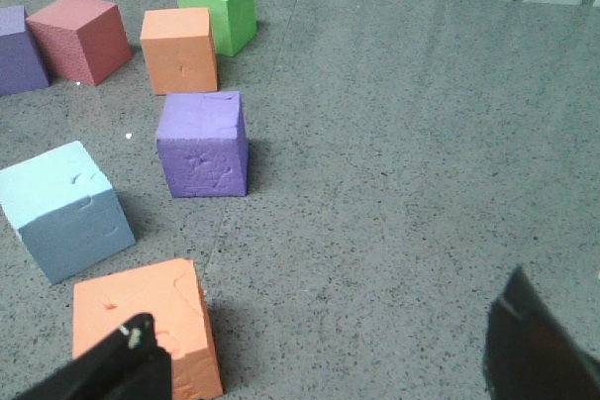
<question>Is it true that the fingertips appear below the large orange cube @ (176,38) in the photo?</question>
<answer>Yes</answer>
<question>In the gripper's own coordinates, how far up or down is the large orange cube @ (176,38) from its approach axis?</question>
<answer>Up by 6.1 centimeters</answer>
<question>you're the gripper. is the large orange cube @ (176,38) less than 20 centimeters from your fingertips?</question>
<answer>No</answer>
